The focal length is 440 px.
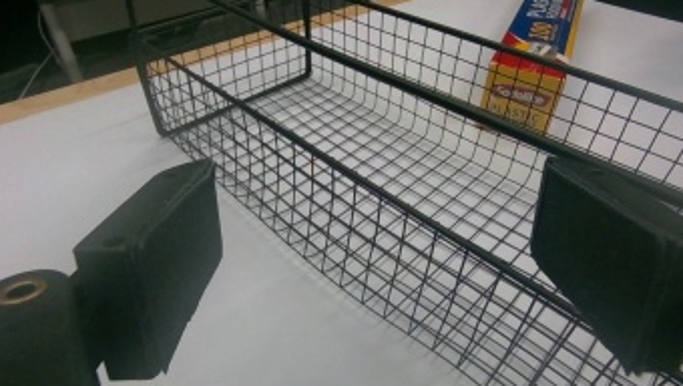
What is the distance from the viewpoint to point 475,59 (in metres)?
0.44

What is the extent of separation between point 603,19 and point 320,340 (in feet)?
1.86

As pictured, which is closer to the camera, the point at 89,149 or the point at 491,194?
the point at 491,194

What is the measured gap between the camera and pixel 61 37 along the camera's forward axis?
1.47 metres

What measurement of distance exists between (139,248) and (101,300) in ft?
0.04

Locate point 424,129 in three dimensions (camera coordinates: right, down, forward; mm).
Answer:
(64, -49, 335)

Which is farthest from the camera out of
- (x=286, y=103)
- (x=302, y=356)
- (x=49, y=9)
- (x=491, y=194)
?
(x=49, y=9)

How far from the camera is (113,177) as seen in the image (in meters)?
0.28

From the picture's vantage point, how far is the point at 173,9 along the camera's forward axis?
71.51 inches

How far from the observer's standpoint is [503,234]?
0.25 meters

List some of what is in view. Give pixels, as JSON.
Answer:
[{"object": "basket", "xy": [396, 187]}]

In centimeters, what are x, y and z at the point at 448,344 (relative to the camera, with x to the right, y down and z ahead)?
(4.5, 6.4, 18.1)

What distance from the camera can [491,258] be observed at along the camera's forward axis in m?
0.14

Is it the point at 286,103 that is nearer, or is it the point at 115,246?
the point at 115,246

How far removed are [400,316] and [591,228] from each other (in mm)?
138

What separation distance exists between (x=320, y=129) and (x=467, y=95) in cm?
13.9

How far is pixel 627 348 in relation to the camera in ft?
0.24

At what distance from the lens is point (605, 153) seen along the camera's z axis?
31.7cm
